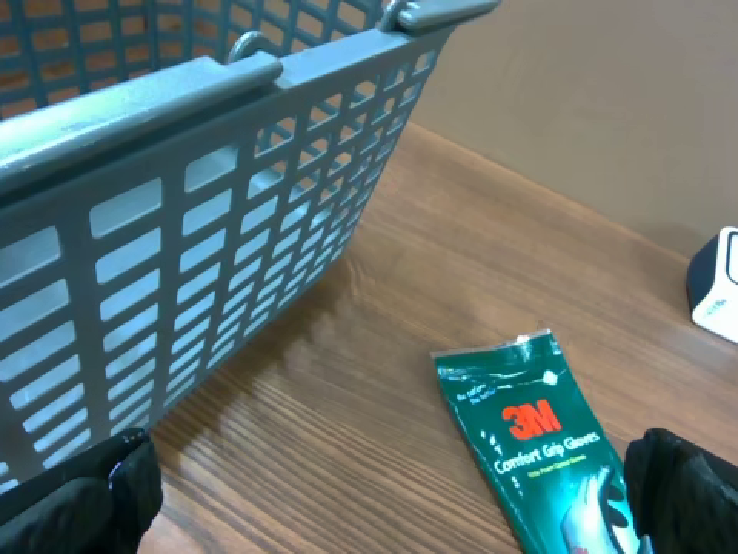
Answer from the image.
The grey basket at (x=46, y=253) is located 128 mm from the end effector's fingertips.
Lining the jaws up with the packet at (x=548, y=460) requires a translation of 122 mm to the right and 239 mm down.
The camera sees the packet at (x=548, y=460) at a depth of 405 mm.
